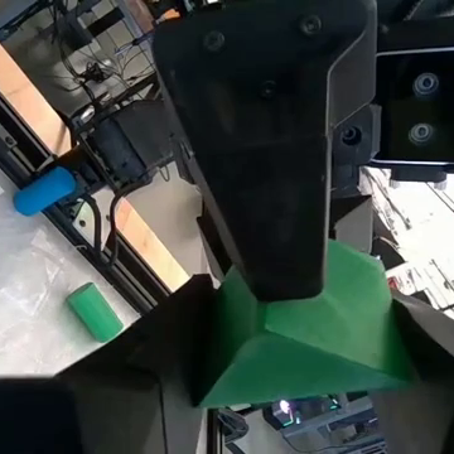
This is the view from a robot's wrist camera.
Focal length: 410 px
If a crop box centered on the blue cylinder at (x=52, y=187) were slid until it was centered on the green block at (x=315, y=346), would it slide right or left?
Right
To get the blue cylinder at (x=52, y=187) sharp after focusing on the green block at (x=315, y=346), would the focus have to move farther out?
Yes
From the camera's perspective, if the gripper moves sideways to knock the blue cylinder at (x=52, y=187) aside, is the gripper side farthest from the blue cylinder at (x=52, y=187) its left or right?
Right
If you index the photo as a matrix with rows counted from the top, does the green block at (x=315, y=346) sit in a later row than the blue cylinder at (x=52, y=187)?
Yes
